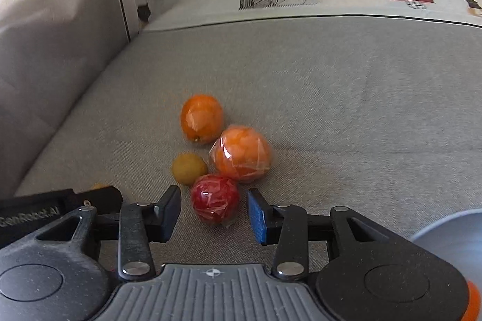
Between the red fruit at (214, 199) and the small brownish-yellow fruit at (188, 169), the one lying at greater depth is the small brownish-yellow fruit.
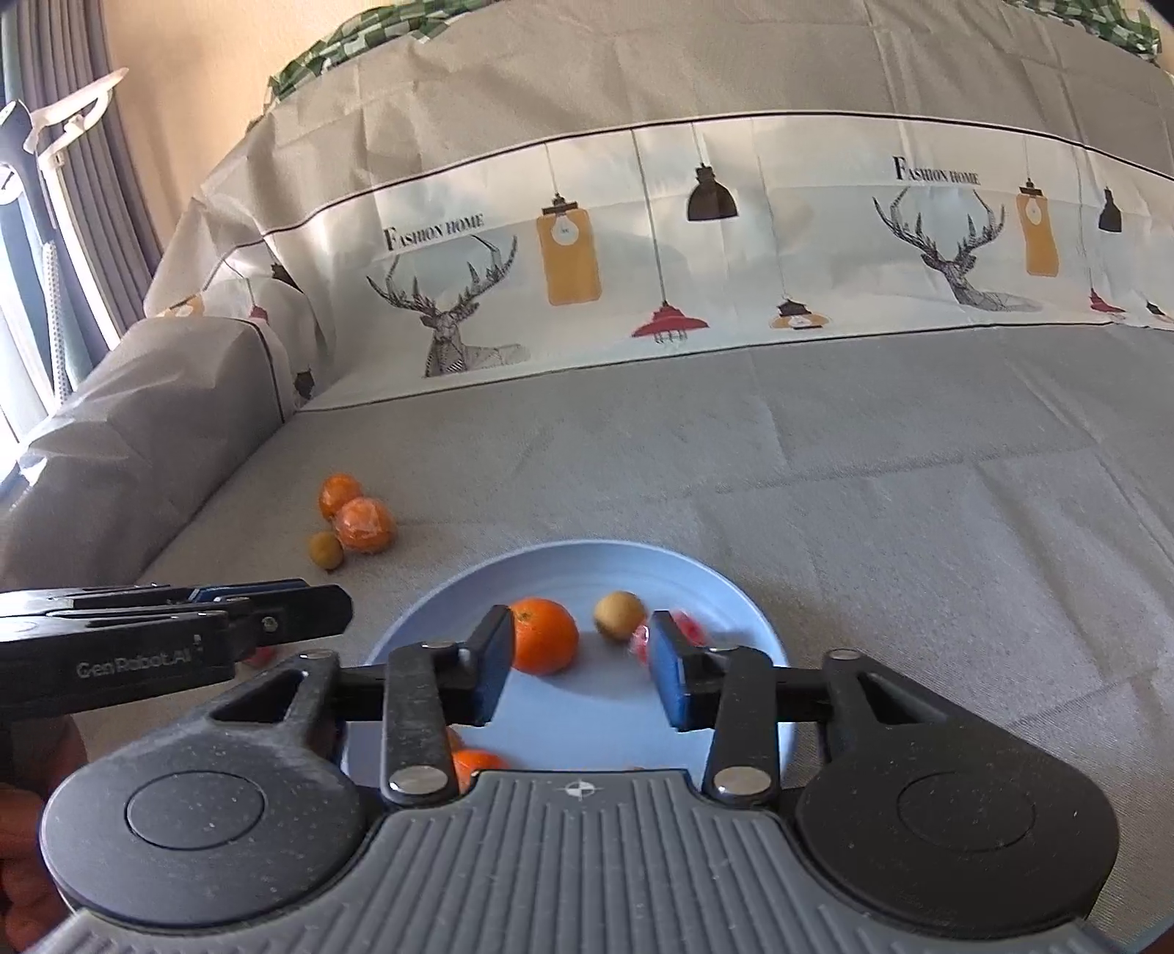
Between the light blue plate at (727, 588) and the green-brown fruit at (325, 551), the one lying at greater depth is the green-brown fruit.
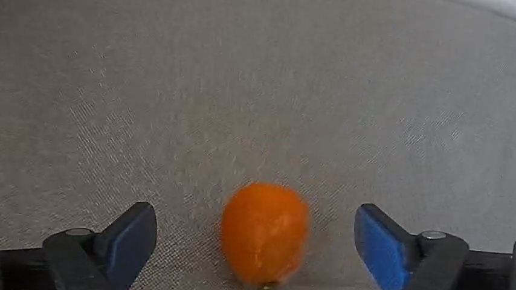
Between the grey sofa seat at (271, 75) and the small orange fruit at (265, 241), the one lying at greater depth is the grey sofa seat.
